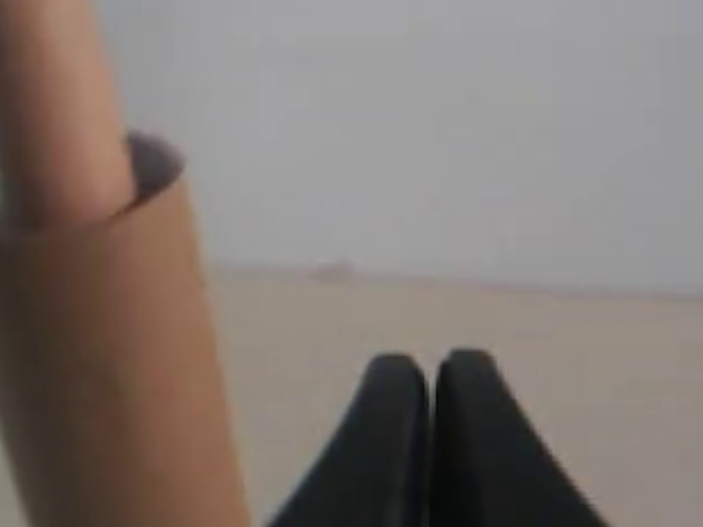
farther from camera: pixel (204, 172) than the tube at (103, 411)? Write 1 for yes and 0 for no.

1

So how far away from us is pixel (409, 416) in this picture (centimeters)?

roughly 10.1 centimeters

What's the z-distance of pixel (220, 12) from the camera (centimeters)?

roughly 61.0 centimeters

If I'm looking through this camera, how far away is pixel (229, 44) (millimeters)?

roughly 620 millimeters

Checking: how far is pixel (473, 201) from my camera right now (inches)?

roughly 24.9 inches

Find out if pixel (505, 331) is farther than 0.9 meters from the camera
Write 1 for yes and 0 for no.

0

